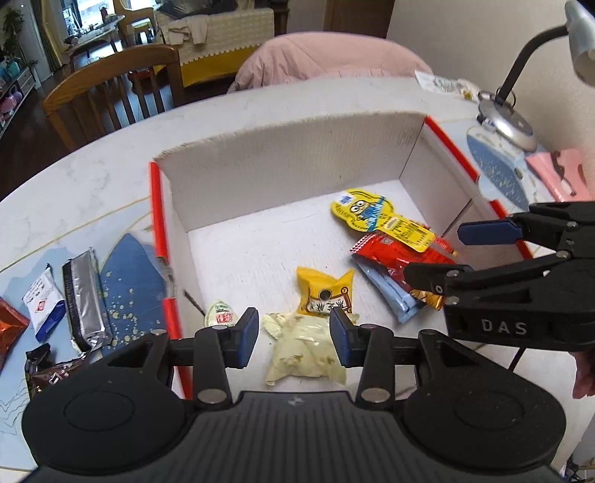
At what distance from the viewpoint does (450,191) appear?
25.7cm

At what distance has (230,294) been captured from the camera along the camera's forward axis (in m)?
0.257

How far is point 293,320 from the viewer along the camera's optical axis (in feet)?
0.719

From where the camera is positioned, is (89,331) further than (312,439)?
Yes

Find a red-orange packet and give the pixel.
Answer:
(9,330)

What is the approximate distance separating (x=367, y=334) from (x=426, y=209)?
0.835ft

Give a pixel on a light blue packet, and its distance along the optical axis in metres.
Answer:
(391,293), 0.244 metres

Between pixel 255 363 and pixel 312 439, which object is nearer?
pixel 312 439

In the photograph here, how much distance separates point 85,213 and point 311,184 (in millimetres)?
300

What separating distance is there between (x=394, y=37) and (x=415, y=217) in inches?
38.76

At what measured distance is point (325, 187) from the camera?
0.308 meters

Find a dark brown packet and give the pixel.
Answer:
(48, 367)

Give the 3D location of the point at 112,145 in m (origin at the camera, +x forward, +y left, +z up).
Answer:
(0.359, 0.294, 0.167)

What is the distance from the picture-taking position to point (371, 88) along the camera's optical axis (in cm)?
46.9

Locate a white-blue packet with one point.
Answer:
(42, 303)

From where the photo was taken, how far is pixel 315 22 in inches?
60.23

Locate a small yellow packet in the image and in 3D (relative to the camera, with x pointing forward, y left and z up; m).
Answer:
[323,293], at (0.238, -0.025, -0.039)

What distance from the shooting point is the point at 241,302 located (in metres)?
0.253

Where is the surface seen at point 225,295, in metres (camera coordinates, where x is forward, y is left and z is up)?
(0.255, 0.065, -0.045)

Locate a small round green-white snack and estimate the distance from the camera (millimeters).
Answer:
(221, 316), 229 millimeters

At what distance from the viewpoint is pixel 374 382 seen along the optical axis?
0.065 m

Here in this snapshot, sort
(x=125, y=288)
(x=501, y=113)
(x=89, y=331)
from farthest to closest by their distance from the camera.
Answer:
(x=501, y=113) → (x=125, y=288) → (x=89, y=331)

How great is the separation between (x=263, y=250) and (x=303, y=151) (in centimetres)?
10.6
